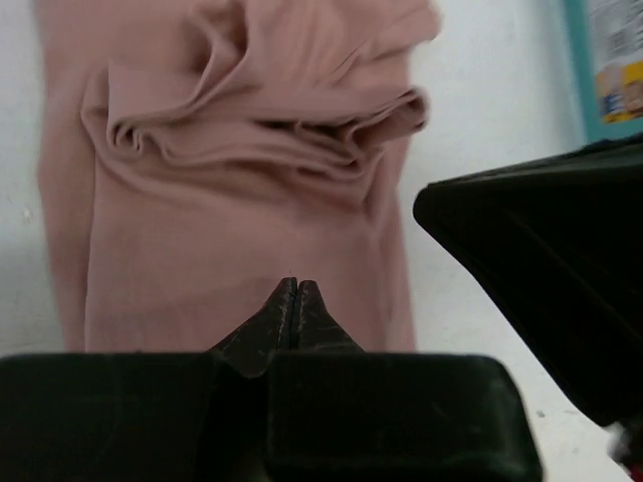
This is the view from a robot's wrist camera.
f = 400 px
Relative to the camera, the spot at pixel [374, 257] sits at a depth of 24.5 centimetres.
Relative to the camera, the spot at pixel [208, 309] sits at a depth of 20.8 centimetres.
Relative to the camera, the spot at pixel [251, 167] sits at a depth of 21.5 centimetres.
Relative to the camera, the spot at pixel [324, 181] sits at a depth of 22.9 centimetres.
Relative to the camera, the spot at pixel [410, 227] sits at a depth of 27.8 centimetres.
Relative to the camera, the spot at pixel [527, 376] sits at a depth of 33.1 centimetres.
